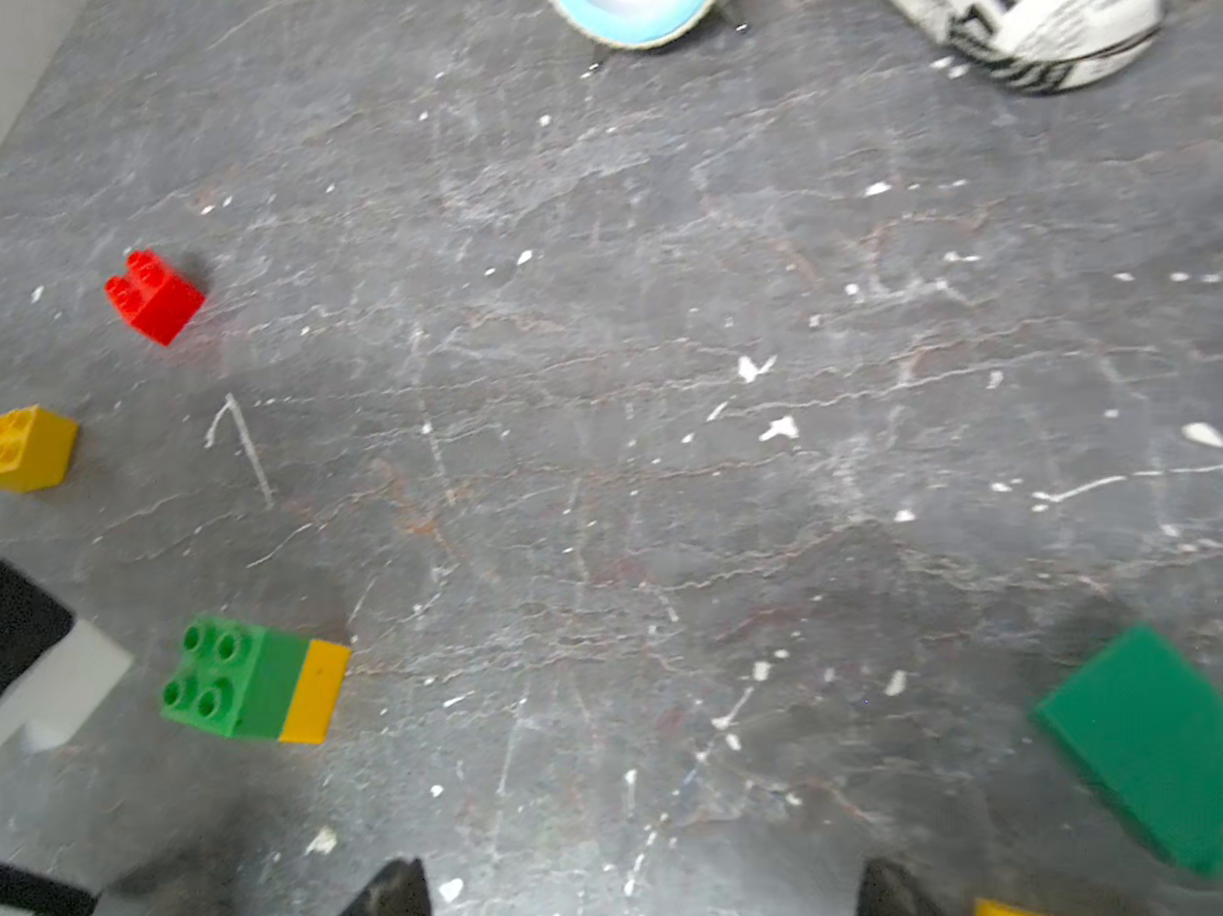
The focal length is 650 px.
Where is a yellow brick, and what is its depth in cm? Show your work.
Pixel: (20, 458)
Endpoints: (11, 491), (34, 405)
Size in pixels = sqrt((34 - 11)**2 + (491 - 405)**2) = 89 px
Real size ~ 4.0 cm
Distance from the camera = focal length * real size / size in pixels = 650 * 4.0 / 89 = 29.2 cm
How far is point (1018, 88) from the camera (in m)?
0.222
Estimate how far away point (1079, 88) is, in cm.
21.5
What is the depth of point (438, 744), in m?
0.214
